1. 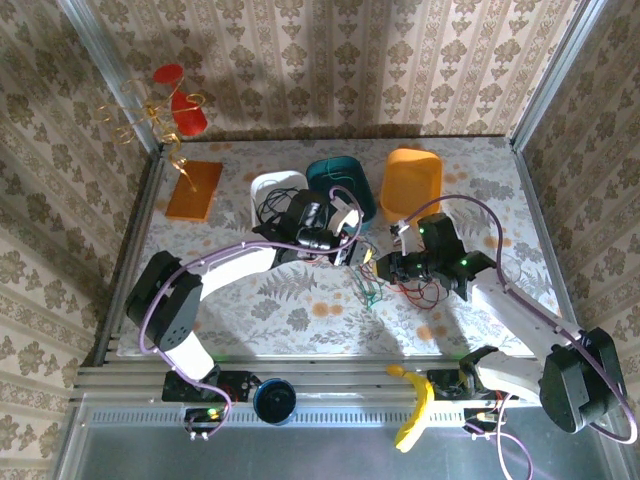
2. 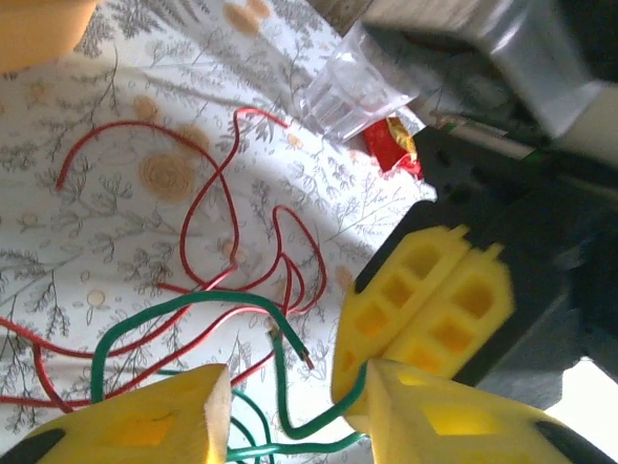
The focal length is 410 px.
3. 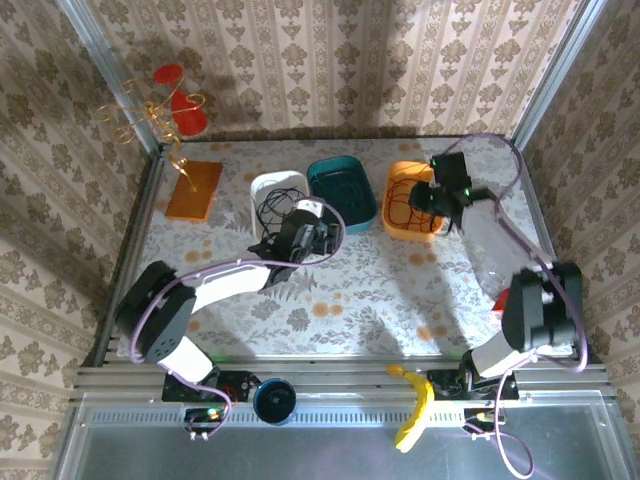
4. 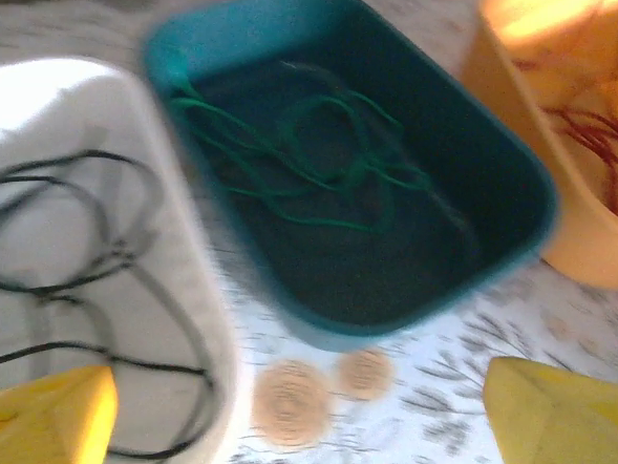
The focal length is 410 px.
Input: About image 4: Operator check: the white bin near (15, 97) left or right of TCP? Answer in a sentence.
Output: To reach the white bin near (15, 97), the hand has to go left.
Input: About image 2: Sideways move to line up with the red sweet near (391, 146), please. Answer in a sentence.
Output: The left/right displacement of the red sweet near (391, 146) relative to the tool tip is 101 mm to the right.
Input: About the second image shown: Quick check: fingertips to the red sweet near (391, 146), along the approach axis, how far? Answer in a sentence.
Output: The gripper's remaining advance to be level with the red sweet near (391, 146) is 349 mm.
